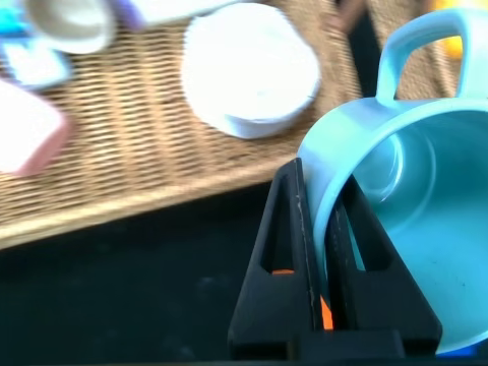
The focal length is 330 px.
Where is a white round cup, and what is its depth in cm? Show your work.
Position in the image: (252, 66)
Edges: (185, 94), (311, 48)
Apparent span = √((311 − 185)² + (94 − 48)²) = 134 px
Physical span ≈ 10.9 cm
Depth = focal length × physical span / apparent span = 330 × 10.9 / 134 = 26.8 cm
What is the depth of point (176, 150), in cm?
26.8
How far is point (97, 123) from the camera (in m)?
0.256
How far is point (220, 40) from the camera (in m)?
0.245
